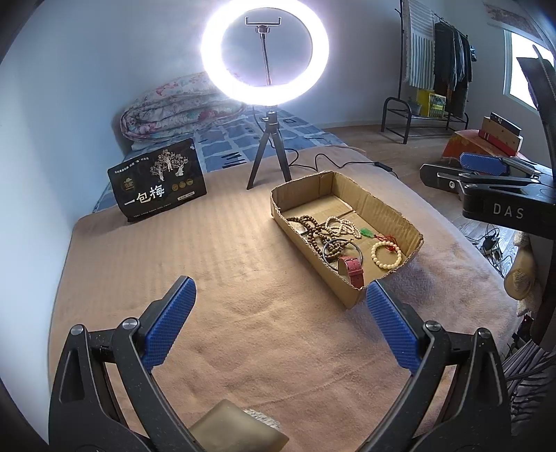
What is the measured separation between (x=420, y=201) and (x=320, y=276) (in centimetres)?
37.0

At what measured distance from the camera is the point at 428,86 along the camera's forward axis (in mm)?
1439

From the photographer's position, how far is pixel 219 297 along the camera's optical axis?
316 mm

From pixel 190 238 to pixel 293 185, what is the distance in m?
0.241

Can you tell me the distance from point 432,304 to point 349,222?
229 millimetres

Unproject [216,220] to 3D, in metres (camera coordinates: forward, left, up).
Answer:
(0.459, 0.139, -0.001)

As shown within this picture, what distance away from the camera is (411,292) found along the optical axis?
292 millimetres

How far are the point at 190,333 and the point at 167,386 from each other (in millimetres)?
95

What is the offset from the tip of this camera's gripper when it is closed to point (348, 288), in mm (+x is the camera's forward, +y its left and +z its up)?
(128, -90, -54)

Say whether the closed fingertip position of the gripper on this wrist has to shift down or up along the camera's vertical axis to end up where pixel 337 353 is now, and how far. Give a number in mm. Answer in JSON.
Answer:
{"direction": "down", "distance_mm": 143}

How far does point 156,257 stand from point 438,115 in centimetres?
261.6

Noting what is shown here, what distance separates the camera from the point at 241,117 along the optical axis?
116.5 centimetres

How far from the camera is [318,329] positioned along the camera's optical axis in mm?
269

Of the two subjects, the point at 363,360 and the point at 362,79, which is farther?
the point at 362,79

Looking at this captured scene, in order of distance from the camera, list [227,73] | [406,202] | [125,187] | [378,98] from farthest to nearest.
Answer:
1. [378,98]
2. [406,202]
3. [125,187]
4. [227,73]

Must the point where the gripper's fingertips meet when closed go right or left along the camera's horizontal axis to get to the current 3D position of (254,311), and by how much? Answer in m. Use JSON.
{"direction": "left", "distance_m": 0.036}

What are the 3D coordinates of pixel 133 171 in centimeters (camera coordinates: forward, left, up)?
(42.0, 34.9, 11.7)

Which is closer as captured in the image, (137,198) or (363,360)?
(363,360)

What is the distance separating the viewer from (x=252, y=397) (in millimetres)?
200

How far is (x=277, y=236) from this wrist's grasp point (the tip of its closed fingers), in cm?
28.0

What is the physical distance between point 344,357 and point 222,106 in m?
1.209

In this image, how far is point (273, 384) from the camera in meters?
0.213

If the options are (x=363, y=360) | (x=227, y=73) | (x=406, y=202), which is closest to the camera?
(x=363, y=360)

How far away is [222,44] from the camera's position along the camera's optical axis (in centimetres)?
30.3

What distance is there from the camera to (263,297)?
31.4 cm

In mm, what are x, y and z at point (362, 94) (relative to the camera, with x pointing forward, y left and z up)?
(1759, -830, 1250)

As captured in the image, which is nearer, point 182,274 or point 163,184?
point 182,274
